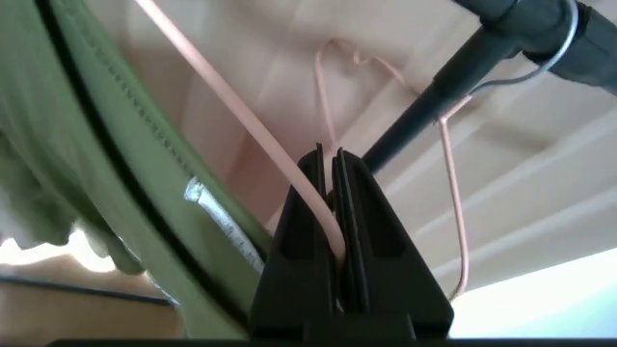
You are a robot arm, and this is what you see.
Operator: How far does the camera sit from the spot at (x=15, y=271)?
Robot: 852 mm
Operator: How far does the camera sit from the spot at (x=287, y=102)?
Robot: 501 mm
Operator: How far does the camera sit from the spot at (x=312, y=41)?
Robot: 414 mm
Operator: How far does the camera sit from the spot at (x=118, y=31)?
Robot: 405 mm
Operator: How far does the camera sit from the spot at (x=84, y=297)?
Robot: 888 mm
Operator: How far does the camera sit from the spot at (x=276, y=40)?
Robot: 414 mm
